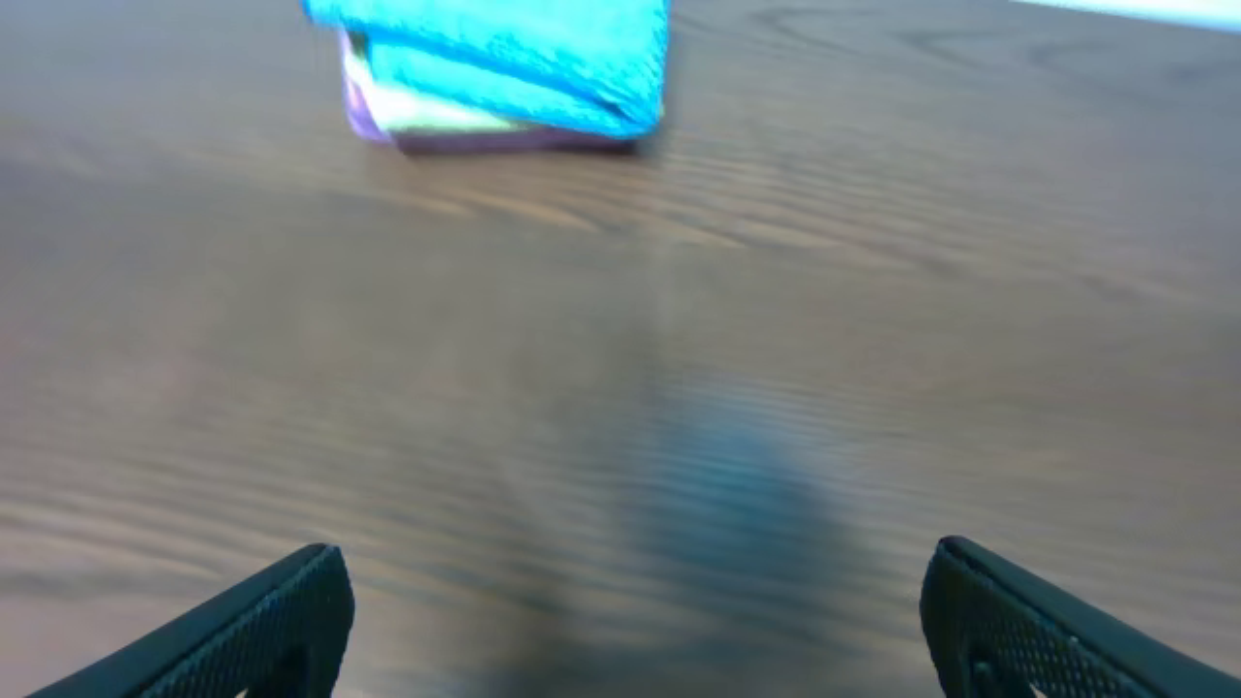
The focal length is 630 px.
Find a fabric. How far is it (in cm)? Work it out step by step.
Position in the image: (540, 61)
Endpoints: (371, 69), (664, 69)
Span in the image = 664 - 371 = 293 px
Physical span: about 13.5 cm
Depth = focal length * physical span / span in the image = 630 * 13.5 / 293 = 29.0 cm
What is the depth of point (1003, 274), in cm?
30.7
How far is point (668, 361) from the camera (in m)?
0.258
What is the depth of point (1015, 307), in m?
0.293
